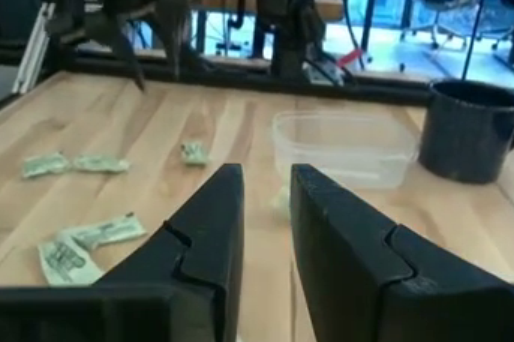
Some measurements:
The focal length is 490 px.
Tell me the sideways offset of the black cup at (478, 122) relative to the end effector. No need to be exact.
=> Right by 9 inches.
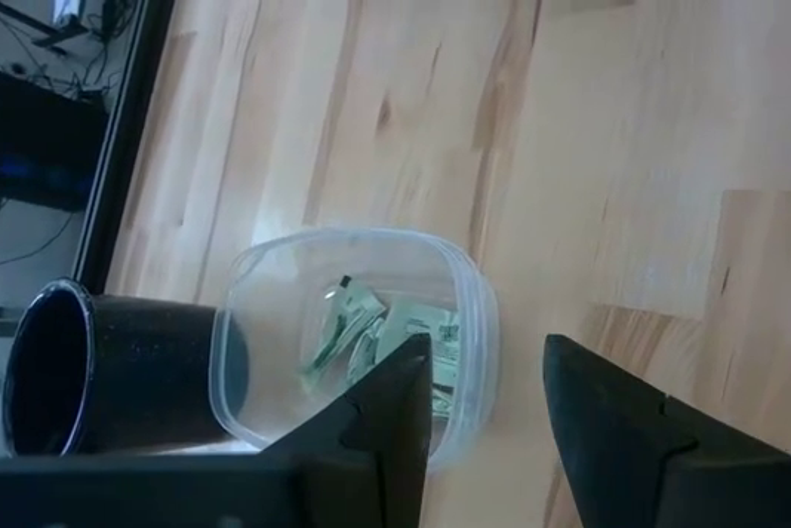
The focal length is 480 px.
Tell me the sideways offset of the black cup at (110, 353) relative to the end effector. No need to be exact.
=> Left by 7 inches.
